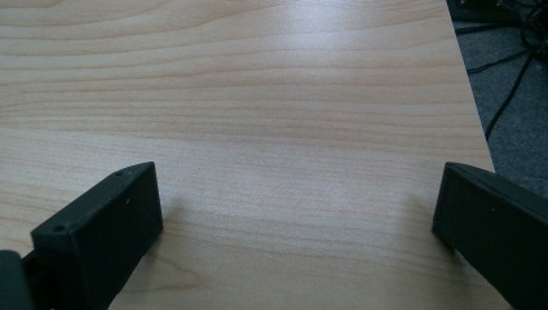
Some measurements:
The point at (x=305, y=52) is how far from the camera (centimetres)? Somewhere near 13.2 centimetres.
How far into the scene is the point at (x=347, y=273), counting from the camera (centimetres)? 8.9 centimetres, roughly.
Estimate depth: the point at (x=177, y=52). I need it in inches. Its depth is about 5.2 inches.
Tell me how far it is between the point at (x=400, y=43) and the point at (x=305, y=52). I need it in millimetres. Close to 46 millimetres.
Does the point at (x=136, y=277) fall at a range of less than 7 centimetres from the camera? No
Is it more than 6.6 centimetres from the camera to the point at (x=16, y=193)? Yes
